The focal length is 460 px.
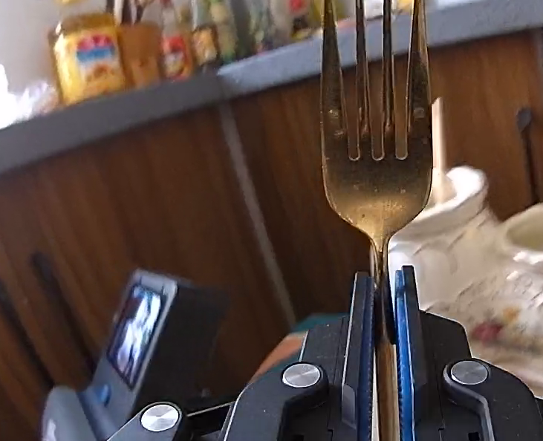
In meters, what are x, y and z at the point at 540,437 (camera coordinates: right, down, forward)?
(0.039, 0.035, 0.056)

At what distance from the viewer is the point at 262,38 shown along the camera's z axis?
970 millimetres

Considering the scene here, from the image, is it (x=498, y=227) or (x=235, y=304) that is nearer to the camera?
(x=498, y=227)

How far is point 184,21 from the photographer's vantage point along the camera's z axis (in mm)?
978

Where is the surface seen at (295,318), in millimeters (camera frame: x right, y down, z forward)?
(38, 178, 819)

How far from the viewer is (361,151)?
0.13m

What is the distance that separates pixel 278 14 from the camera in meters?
1.04

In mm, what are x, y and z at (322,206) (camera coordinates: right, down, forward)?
(77, -21, 687)

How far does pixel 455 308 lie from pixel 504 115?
0.32 metres

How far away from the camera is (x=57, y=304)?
482mm

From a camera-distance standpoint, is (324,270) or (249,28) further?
(249,28)

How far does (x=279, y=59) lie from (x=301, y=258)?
323mm

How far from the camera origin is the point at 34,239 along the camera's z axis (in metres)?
0.46

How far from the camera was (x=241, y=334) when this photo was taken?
0.72 metres

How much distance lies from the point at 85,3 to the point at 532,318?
1.15 metres

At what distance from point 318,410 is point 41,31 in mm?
1126

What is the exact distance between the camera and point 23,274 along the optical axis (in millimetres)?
449

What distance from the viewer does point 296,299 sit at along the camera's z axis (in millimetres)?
799

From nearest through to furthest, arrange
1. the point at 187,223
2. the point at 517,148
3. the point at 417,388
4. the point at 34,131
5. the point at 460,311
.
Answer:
1. the point at 417,388
2. the point at 460,311
3. the point at 34,131
4. the point at 517,148
5. the point at 187,223

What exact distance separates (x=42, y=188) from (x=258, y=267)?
0.39 m

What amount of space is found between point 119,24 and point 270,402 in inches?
43.66

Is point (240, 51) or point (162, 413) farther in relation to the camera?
point (240, 51)

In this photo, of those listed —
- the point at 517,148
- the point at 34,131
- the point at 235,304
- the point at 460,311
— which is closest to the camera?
the point at 460,311
